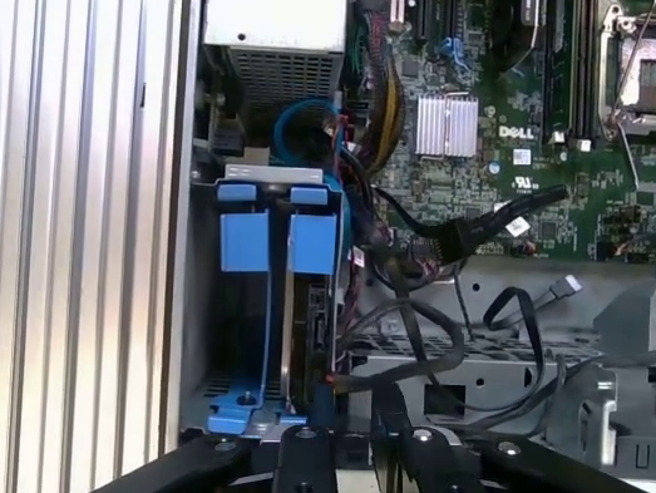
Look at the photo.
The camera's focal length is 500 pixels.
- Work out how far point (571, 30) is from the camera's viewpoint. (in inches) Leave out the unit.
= 13.8
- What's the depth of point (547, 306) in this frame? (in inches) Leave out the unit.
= 14.9
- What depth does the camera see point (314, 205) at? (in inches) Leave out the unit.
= 8.8
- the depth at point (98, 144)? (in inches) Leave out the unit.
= 14.7
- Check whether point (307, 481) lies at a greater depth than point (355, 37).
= no
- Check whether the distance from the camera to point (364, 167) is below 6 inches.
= no
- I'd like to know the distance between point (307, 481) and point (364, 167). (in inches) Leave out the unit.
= 9.0
